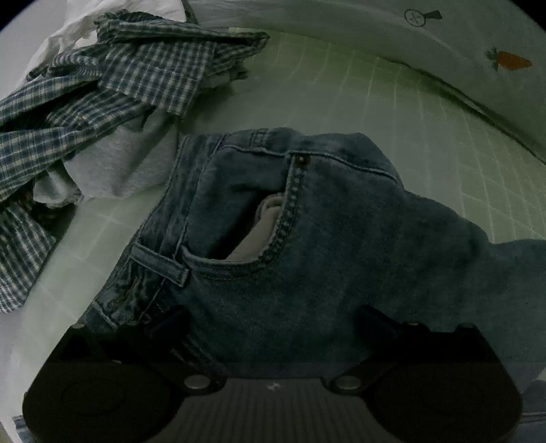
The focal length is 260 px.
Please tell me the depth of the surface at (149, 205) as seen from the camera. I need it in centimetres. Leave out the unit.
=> 20.7
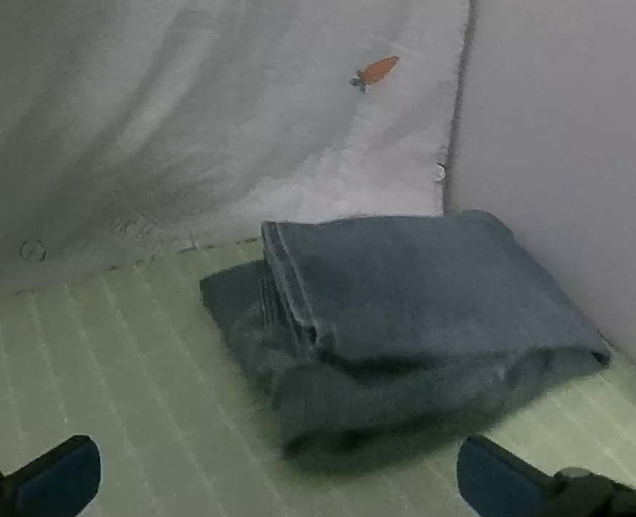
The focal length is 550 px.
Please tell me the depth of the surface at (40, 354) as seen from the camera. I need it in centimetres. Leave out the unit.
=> 41.4
